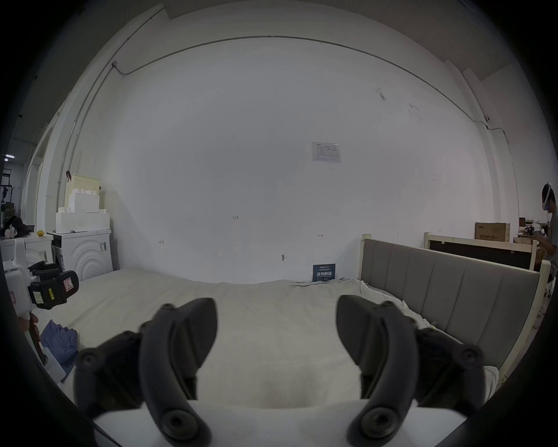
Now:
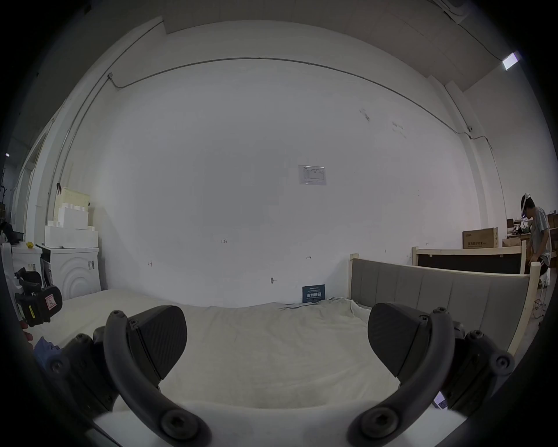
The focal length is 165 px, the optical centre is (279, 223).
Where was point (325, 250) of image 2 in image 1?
[337, 229]
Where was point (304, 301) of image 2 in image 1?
[314, 280]
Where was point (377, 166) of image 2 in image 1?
[392, 146]
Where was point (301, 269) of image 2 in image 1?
[312, 247]
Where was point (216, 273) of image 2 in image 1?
[227, 250]
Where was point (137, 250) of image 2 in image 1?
[149, 229]
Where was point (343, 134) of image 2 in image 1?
[357, 112]
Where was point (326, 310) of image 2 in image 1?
[335, 289]
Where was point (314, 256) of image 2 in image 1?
[326, 235]
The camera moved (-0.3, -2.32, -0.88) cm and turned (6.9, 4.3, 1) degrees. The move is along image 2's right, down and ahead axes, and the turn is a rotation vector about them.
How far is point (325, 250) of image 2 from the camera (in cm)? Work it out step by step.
Match in image 1: (337, 229)
Lens distortion: small
With the camera's turn undone = (337, 229) rotated by (-6.9, -4.3, -1) degrees = (324, 248)
Disparity in y = 248 − 250 = -2 px, too small to triangulate
Estimated depth ≈ 120.3 cm
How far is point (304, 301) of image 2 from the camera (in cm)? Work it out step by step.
Match in image 1: (314, 280)
Lens distortion: too large to triangulate
Estimated depth ≈ 113.7 cm
